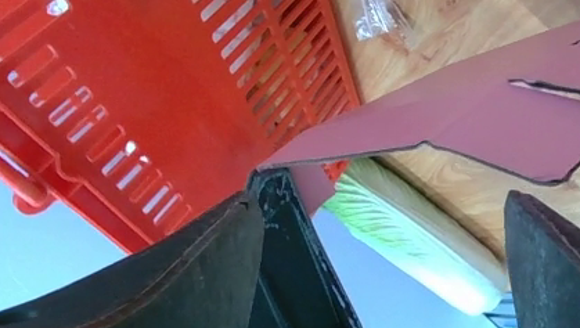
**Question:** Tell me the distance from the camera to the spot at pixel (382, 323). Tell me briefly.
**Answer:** The camera is 79.0 cm from the spot at pixel (382, 323).

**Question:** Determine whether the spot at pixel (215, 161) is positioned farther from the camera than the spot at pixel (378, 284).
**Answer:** No

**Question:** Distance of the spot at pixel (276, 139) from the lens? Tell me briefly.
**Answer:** It's roughly 46.6 cm from the lens.

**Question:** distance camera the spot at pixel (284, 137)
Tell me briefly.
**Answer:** That's 47.6 cm.

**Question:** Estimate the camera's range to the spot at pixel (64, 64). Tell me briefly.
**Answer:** The spot at pixel (64, 64) sits about 30.2 cm away.

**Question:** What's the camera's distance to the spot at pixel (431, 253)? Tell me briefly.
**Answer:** Roughly 59.2 cm from the viewpoint.

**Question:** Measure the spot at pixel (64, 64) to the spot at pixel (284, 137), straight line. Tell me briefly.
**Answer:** Just about 20.5 cm.

